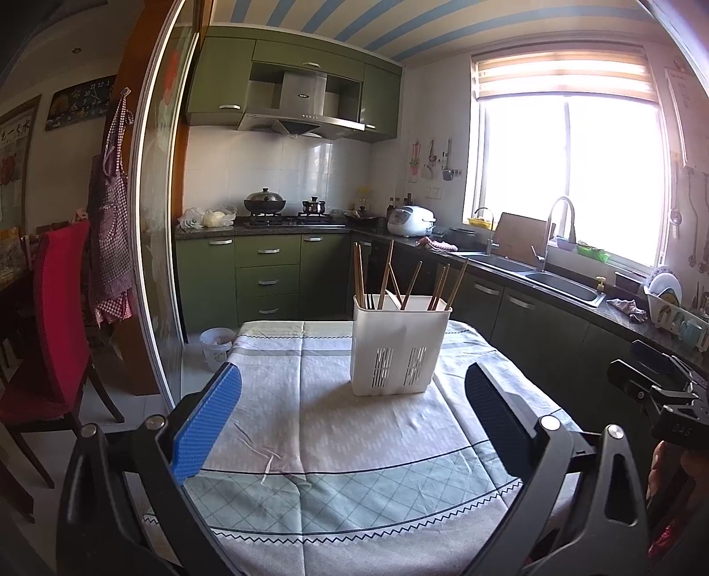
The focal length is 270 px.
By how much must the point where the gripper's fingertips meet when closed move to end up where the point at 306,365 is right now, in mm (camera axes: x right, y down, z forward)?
(-85, 105, 361)

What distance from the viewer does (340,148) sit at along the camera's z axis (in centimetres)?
230.8

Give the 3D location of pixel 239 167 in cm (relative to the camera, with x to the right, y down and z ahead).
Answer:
(-91.9, -100.4, 192.9)

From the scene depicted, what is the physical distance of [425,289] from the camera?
1411mm

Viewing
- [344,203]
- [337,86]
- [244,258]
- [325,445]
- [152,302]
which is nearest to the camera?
[325,445]

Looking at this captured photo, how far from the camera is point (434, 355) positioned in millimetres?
410

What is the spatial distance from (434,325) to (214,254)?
5.223ft

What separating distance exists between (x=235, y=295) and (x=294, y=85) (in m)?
1.654

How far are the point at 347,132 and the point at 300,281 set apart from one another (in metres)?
1.269

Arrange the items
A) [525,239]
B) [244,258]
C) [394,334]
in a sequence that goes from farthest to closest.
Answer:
[244,258], [525,239], [394,334]

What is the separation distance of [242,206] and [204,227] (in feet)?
1.551

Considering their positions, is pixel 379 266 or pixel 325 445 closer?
pixel 325 445

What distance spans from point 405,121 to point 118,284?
7.792ft

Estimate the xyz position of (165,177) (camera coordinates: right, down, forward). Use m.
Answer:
(-1.020, -0.620, 1.139)

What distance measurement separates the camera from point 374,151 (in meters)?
2.427

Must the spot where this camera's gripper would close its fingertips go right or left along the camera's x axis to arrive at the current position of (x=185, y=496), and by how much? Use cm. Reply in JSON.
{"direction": "left", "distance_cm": 4.0}

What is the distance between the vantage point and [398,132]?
210.5 centimetres

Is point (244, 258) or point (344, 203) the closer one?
point (244, 258)

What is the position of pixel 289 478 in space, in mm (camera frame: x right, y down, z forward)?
(-74, 220, 258)

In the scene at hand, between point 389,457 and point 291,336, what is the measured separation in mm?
357

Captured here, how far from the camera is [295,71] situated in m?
1.575

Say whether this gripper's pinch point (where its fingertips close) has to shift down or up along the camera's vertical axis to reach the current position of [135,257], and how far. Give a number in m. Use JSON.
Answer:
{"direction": "up", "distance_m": 0.139}

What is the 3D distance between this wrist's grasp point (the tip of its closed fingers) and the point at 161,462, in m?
0.097

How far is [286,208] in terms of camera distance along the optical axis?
2.226 metres

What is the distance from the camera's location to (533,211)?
139.0 centimetres

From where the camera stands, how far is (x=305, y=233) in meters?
1.857

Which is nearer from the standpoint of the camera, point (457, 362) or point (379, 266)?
point (457, 362)
